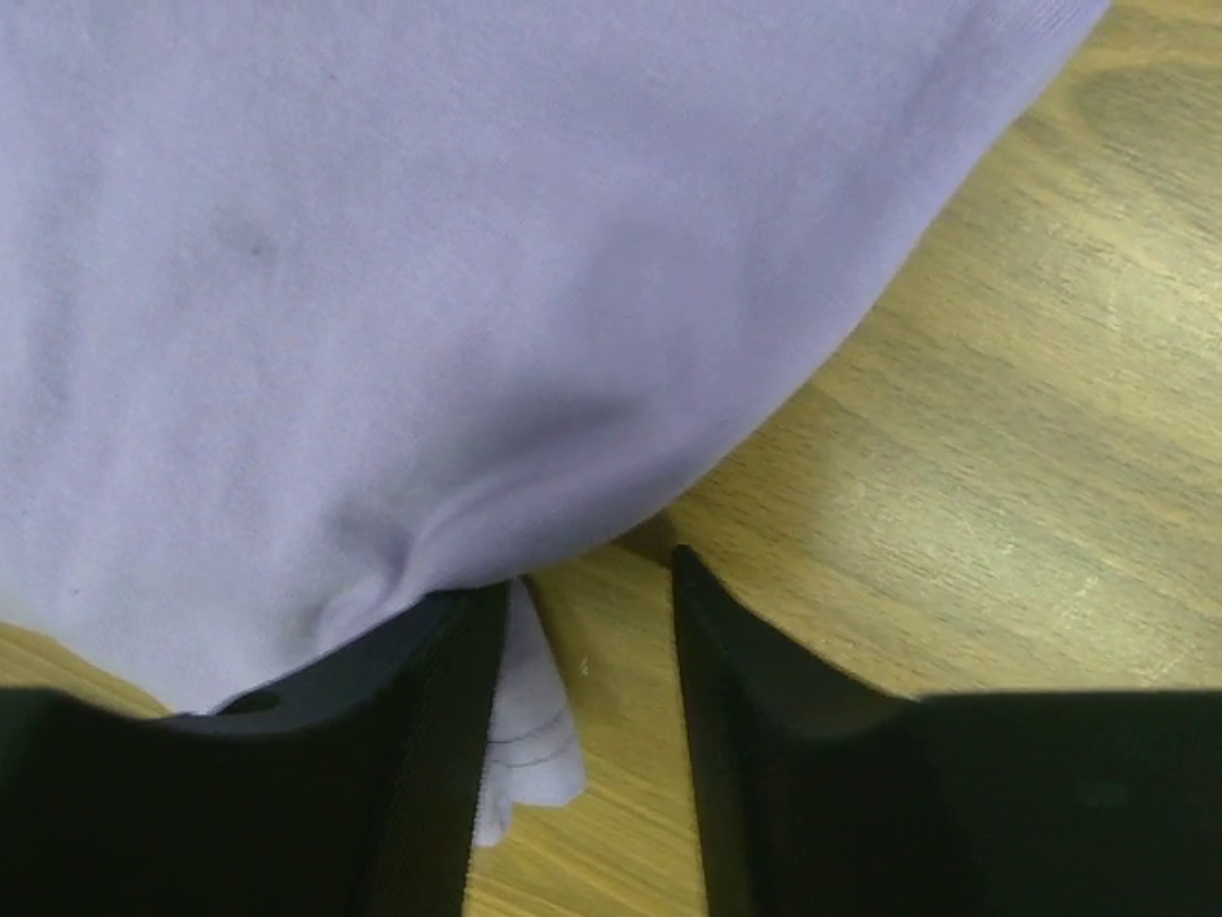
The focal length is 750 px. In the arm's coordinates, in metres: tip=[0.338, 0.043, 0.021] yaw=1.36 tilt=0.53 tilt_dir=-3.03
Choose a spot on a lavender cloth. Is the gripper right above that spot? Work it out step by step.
Lavender cloth: pixel (392, 297)
Where the gripper would land: (584, 561)
Offset right in the image ≈ -0.033 m
Offset up in the image ≈ 0.051 m
Image right, in the arm's axes = (cos(yaw), sin(yaw)) = (cos(1.36), sin(1.36)) = (0.209, 0.978)
Image up, in the arm's axes = (-sin(yaw), cos(yaw)) = (-0.978, 0.209)
Move = offset right × image right + offset up × image up = -0.033 × (0.209, 0.978) + 0.051 × (-0.978, 0.209) = (-0.057, -0.022) m
Target = tip + move = (0.338, 0.043) + (-0.057, -0.022) = (0.281, 0.021) m
Length of the move = √((-0.057)² + (-0.022)²) = 0.061 m
Lined up (within 0.02 m)? 0.061 ≥ 0.02, so no
